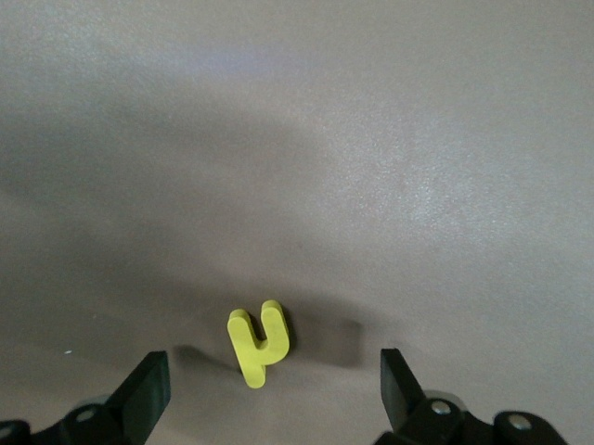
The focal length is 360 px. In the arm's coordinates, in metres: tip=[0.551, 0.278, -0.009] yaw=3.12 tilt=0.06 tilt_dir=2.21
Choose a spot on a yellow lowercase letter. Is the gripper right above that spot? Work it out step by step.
Yellow lowercase letter: at (260, 345)
Where the gripper would land: (275, 354)
Gap right in the image ≈ -0.006 m
Gap up in the image ≈ 0.008 m
Image right, in the arm's axes = (cos(yaw), sin(yaw)) = (cos(3.12), sin(3.12)) = (-1.000, 0.022)
Image up, in the arm's axes = (-sin(yaw), cos(yaw)) = (-0.022, -1.000)
Move = gap right * image right + gap up * image up = -0.006 * (-1.000, 0.022) + 0.008 * (-0.022, -1.000) = (0.006, -0.008) m
New position = tip + move = (0.551, 0.278) + (0.006, -0.008) = (0.557, 0.270) m
Distance to move = sqrt(0.006^2 + (-0.008)^2) = 0.010 m
Lined up (within 0.02 m)? 0.010 < 0.02, so yes
